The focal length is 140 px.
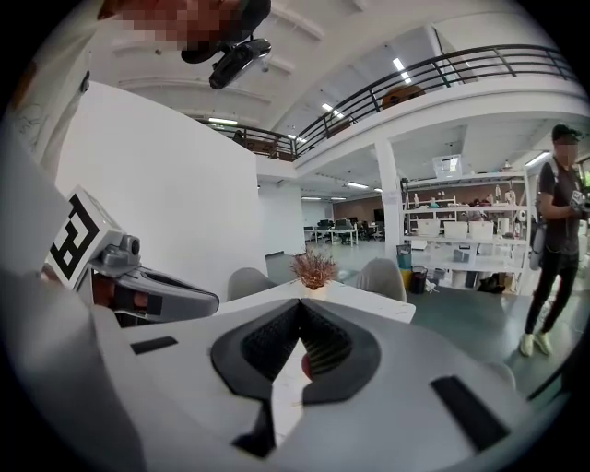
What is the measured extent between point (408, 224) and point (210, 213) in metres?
3.028

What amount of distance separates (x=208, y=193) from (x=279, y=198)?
149.48 inches

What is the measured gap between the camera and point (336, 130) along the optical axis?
107.87 inches

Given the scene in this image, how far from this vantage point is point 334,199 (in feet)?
21.353

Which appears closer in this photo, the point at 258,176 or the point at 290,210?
the point at 258,176

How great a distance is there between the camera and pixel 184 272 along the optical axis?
1.022m

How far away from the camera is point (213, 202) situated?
4.121 ft

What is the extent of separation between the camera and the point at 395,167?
1862mm

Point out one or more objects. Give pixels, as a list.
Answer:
- person (554, 244)

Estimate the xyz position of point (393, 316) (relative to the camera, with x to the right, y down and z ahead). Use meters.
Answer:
(0.378, 0.331, 0.439)

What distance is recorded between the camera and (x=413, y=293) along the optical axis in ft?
5.048

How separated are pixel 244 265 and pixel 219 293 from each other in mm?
394

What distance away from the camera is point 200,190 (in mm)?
1170

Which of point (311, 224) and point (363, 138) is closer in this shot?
point (363, 138)

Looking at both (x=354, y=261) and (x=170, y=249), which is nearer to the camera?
(x=170, y=249)

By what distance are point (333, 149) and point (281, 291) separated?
9.833 ft

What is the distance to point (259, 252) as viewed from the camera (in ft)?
5.201

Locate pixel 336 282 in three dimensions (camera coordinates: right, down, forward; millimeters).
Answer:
(236, 306, 816)
